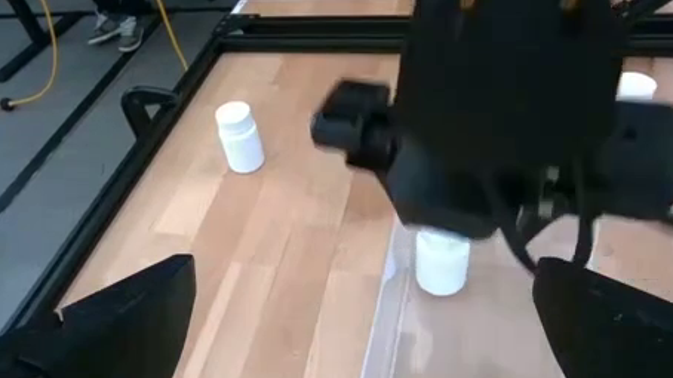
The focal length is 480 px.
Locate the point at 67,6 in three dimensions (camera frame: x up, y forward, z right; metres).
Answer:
(1.279, 3.242, -1.887)

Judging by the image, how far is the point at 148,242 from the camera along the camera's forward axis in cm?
47.1

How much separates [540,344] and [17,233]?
6.411 ft

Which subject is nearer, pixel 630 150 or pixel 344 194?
pixel 630 150

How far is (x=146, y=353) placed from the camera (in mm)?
82

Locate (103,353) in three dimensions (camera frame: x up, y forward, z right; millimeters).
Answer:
(-24, 68, -35)

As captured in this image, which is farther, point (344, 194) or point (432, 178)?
point (344, 194)

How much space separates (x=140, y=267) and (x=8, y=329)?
119 millimetres

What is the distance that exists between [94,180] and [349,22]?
1.599 meters

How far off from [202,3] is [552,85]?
3.273m

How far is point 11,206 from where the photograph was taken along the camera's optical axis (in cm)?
185.9

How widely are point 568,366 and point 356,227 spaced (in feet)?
1.202

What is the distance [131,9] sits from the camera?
2930mm

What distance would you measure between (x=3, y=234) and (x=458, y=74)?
6.836ft

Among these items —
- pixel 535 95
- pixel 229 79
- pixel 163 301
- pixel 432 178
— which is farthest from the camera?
pixel 229 79

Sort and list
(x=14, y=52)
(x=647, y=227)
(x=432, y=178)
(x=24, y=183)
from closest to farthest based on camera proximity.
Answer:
(x=432, y=178) < (x=647, y=227) < (x=24, y=183) < (x=14, y=52)

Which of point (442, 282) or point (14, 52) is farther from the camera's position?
point (14, 52)

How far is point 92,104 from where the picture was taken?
2.347m

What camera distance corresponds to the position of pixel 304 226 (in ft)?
1.533

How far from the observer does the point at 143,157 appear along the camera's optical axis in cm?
55.3

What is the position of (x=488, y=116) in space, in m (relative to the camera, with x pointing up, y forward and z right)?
(0.023, 0.156, 0.048)

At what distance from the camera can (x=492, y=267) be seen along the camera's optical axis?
0.413 m

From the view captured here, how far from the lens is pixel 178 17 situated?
116.48 inches
